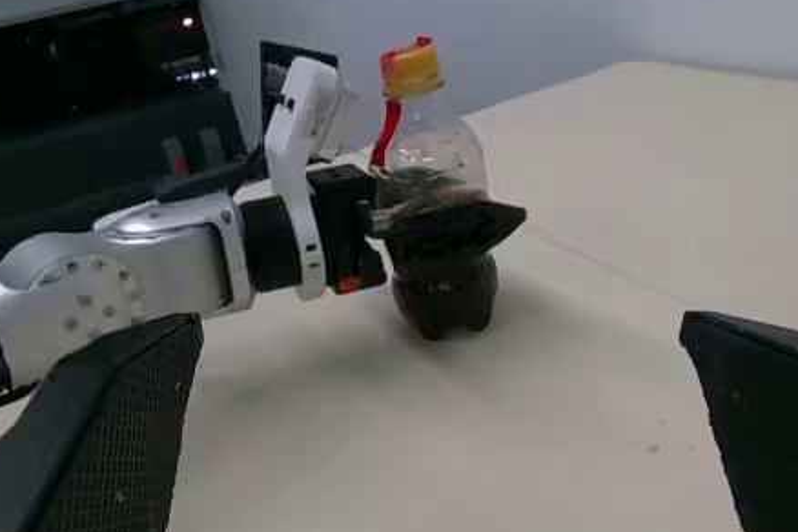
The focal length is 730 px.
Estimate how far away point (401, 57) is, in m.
0.38
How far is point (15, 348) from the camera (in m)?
0.29
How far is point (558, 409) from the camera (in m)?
0.33
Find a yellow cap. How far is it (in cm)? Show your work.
Position in the image: (412, 73)
Edges: (382, 73), (439, 61)
Span in pixels = sqrt((439 - 382)**2 + (73 - 61)**2) = 58 px
Real span ~ 3.0 cm
Depth = focal length * real span / span in pixels = 730 * 3.0 / 58 = 37.8 cm
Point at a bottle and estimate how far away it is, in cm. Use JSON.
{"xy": [429, 155], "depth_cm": 38.0}
